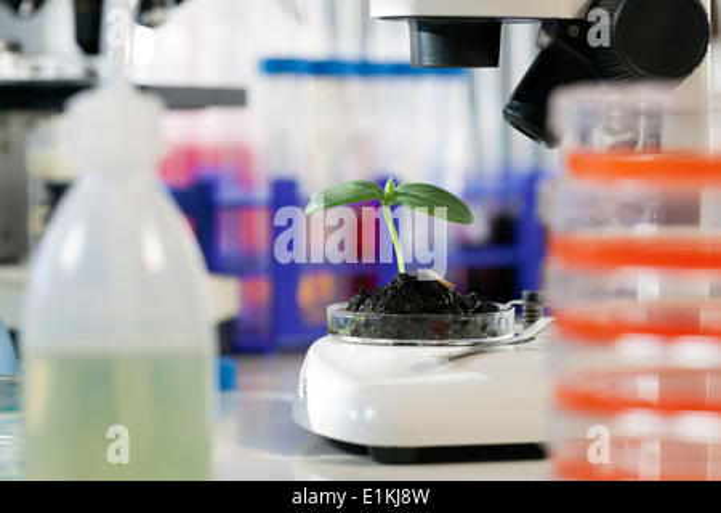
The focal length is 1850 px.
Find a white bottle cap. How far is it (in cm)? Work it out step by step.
Pixel: (114, 125)
Edges: (69, 125), (159, 125)
Size in the image = 159 - 69 = 90 px
Real size ~ 3.3 cm
Distance from the camera = focal length * real size / size in the image = 1850 * 3.3 / 90 = 67.8 cm
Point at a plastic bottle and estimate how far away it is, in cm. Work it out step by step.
Pixel: (117, 313)
Edges: (114, 82), (117, 476)
Size in the image = sqrt((117 - 114)**2 + (476 - 82)**2) = 394 px
Real size ~ 14.5 cm
Distance from the camera = focal length * real size / size in the image = 1850 * 14.5 / 394 = 68.1 cm
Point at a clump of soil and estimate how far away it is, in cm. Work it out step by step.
Pixel: (415, 305)
Edges: (332, 319), (511, 318)
Size in the image = sqrt((511 - 332)**2 + (319 - 318)**2) = 179 px
Real size ~ 9.3 cm
Distance from the camera = focal length * real size / size in the image = 1850 * 9.3 / 179 = 96.1 cm
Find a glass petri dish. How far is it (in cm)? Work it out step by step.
Pixel: (420, 327)
Edges: (329, 327), (513, 327)
Size in the image = 513 - 329 = 184 px
Real size ~ 9.5 cm
Distance from the camera = focal length * real size / size in the image = 1850 * 9.5 / 184 = 95.5 cm
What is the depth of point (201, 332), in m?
0.683
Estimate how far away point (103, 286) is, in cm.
67.5
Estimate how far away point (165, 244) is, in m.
0.679
